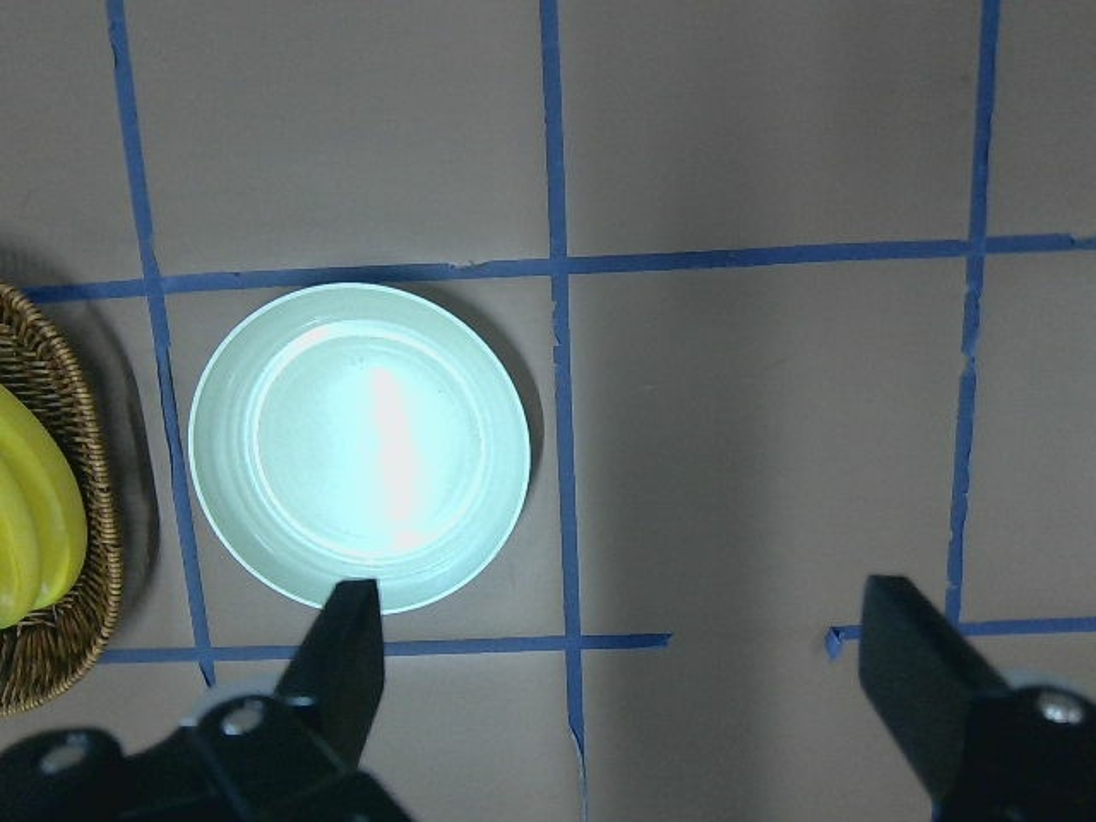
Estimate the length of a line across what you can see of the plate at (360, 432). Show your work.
Physical size ≈ 19.8 cm
Edges: (188, 434), (530, 460)
Apparent size = √((530 - 188)² + (460 - 434)²) = 343 px
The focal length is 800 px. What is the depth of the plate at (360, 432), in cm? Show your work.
Distance = focal length · physical size / apparent size = 800 · 19.8 / 343 = 46.2 cm
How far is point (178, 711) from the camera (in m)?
0.525
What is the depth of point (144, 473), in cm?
49.2
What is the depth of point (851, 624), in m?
0.505
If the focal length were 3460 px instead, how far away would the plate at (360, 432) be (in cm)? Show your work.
Distance = focal length · physical size / apparent size = 3460 · 19.8 / 343 = 199.7 cm
